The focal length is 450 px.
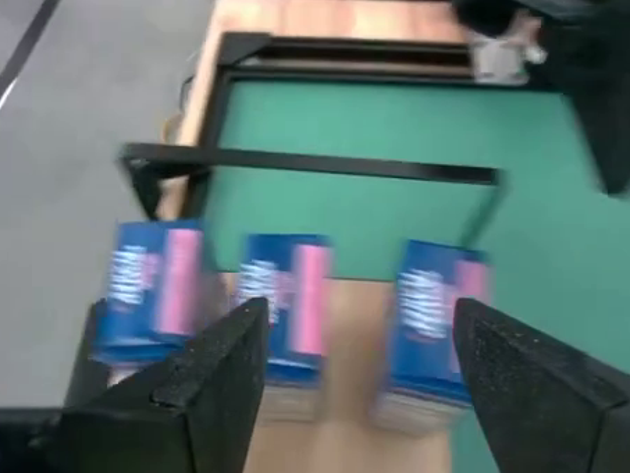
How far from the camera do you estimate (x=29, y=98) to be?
5.610 feet

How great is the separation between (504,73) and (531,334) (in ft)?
1.636

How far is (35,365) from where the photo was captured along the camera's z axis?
47.18 inches

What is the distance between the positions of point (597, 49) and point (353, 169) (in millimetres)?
125

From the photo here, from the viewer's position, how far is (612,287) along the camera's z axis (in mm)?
390

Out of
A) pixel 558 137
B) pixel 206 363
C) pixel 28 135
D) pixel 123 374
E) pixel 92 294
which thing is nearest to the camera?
pixel 206 363

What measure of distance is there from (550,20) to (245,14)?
1.525 feet

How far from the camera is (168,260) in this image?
216mm

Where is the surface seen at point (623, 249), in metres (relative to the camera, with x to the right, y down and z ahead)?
(0.286, 0.012, 0.408)

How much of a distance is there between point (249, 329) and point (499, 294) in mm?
349

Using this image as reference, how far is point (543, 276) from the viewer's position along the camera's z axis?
0.396 metres

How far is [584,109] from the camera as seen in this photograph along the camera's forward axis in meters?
0.218

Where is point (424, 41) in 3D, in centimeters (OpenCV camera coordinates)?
(13.4, -23.8, 54.4)

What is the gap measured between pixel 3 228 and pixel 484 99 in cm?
148.3

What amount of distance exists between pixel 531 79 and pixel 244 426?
533mm

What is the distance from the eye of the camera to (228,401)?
0.076 metres

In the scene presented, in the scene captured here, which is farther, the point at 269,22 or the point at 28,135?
the point at 28,135

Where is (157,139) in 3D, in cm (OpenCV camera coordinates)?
(-55.8, -34.4, 160.9)

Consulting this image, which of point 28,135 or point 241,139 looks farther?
point 28,135

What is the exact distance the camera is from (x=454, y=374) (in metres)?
0.189

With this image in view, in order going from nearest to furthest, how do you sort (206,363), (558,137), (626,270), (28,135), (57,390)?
(206,363) → (626,270) → (558,137) → (57,390) → (28,135)

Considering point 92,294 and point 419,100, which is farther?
point 92,294

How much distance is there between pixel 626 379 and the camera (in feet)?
0.215
